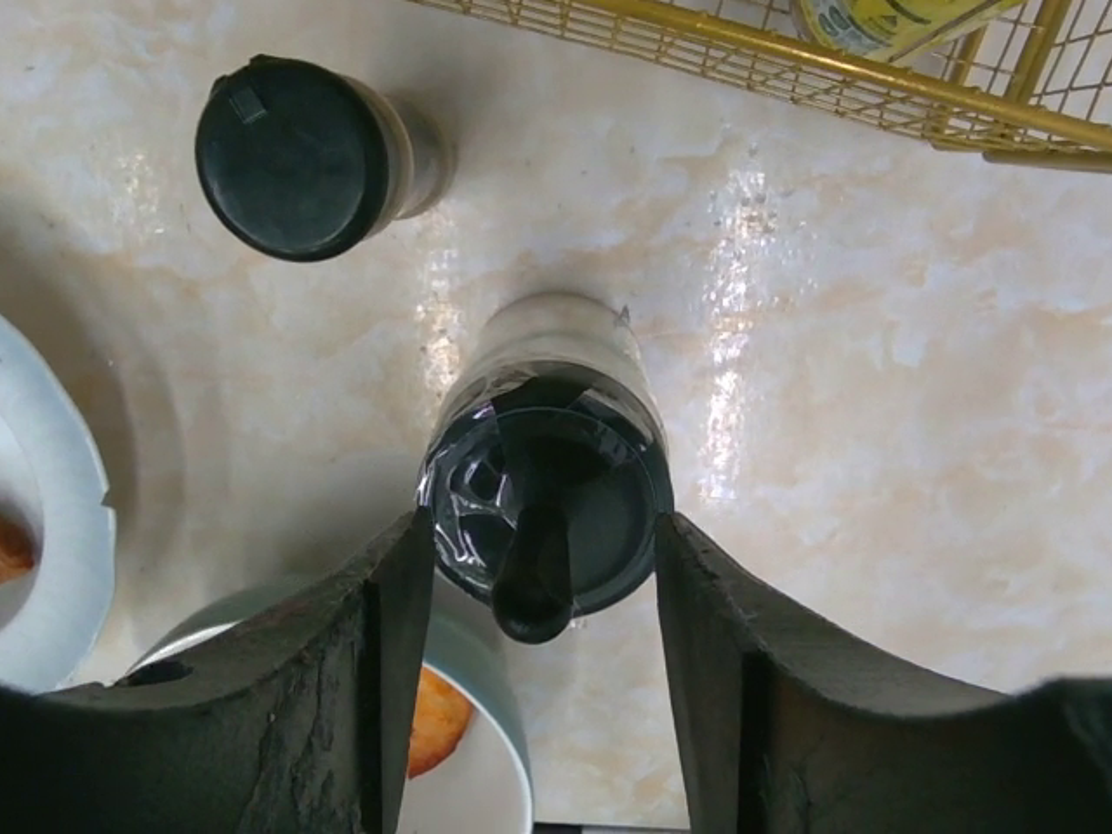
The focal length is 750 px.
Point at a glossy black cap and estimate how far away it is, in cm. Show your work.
Location: (289, 138)
Opposite edges: (278, 258), (306, 62)
Apparent span = sqrt((306 - 278)^2 + (258 - 62)^2) = 198 px
Physical span: about 4.1 cm
Depth = focal length * physical span / apparent span = 750 * 4.1 / 198 = 15.5 cm
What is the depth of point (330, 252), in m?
0.17
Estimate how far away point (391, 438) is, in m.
0.29
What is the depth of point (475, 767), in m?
0.30
